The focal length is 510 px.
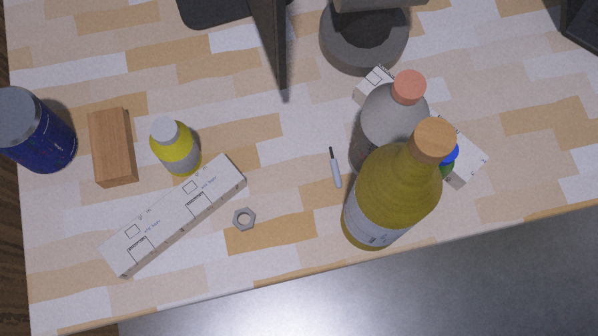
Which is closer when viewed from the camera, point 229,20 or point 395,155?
point 395,155

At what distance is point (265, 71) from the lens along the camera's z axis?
0.702 metres

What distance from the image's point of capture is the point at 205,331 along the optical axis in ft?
4.880

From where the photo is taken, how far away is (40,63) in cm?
70.0

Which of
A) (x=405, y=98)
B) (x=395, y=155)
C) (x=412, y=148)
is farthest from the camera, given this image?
(x=405, y=98)

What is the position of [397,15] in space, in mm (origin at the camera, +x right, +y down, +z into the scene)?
(133, -206, 691)

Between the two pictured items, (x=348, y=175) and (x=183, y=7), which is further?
(x=183, y=7)

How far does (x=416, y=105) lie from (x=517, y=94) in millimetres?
286

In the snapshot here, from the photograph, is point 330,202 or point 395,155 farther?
point 330,202

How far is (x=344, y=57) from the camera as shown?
0.671 m

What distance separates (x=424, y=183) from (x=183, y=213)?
308 mm

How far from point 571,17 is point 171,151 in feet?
1.875

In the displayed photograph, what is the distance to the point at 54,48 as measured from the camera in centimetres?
70.7

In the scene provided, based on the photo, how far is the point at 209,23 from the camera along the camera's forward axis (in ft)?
2.334

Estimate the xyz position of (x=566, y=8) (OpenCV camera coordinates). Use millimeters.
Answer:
(358, -214, 682)

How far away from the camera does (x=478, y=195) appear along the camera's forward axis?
65.5 centimetres

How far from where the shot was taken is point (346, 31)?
0.660 m

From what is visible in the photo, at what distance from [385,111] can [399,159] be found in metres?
0.107

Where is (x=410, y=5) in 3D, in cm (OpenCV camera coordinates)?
(12.6, -18.4, 57.9)

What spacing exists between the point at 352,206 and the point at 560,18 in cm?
42.9

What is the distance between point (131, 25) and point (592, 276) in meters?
1.500

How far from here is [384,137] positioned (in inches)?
20.24

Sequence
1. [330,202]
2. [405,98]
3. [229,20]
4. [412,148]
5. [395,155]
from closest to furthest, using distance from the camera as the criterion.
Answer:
[412,148], [395,155], [405,98], [330,202], [229,20]
